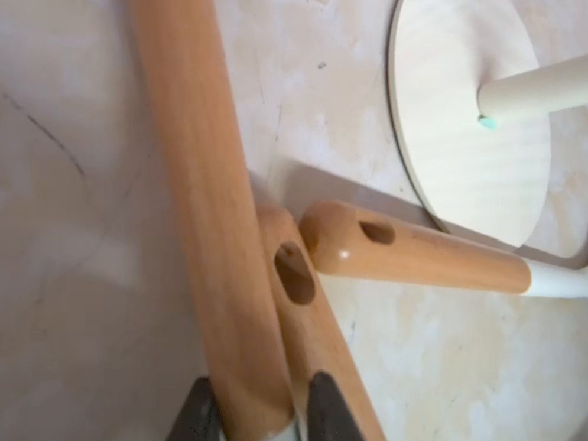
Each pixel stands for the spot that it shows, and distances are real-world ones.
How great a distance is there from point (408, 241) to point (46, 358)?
0.351 feet

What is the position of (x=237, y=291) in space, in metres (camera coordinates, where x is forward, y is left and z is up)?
(0.087, 0.012, -0.014)

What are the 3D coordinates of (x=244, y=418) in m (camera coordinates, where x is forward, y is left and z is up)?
(0.087, 0.011, -0.037)

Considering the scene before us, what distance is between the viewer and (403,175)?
6.72 inches

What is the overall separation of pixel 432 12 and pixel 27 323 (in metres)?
0.193

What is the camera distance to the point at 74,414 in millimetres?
94

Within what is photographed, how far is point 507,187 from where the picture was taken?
8.54 inches

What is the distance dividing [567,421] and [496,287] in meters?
0.127

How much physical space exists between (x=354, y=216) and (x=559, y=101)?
0.382ft

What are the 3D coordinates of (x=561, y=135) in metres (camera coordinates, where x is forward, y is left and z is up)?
(0.270, -0.172, 0.053)

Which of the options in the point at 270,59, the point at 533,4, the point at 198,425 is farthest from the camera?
the point at 533,4

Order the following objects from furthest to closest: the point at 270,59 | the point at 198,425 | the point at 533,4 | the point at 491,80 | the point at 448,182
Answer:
1. the point at 533,4
2. the point at 491,80
3. the point at 448,182
4. the point at 270,59
5. the point at 198,425

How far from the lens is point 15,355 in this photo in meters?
0.087

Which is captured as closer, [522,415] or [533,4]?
[522,415]

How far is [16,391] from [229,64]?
3.78 inches

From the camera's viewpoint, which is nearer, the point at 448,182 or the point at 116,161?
the point at 116,161

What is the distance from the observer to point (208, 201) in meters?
0.087

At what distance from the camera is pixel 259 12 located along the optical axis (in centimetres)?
12.7

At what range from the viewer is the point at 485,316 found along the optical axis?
204 mm

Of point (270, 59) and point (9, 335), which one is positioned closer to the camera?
point (9, 335)

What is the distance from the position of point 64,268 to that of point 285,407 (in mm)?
59

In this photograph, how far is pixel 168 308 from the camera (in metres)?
0.108

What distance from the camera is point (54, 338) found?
9.1cm
